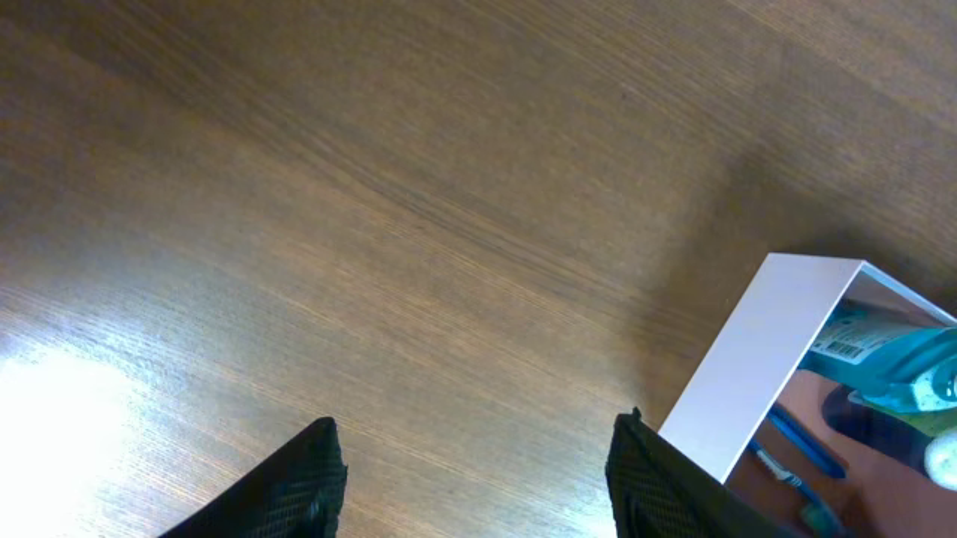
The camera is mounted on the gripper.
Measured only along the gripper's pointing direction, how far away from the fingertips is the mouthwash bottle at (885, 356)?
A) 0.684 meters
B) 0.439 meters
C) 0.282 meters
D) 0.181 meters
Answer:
D)
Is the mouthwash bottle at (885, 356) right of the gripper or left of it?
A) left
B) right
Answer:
B)
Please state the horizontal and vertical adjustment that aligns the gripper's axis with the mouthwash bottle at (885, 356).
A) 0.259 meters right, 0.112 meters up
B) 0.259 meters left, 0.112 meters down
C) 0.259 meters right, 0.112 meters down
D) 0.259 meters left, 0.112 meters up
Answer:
C)
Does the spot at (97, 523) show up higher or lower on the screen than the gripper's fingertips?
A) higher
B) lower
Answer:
B)
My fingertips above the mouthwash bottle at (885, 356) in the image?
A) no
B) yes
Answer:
A)
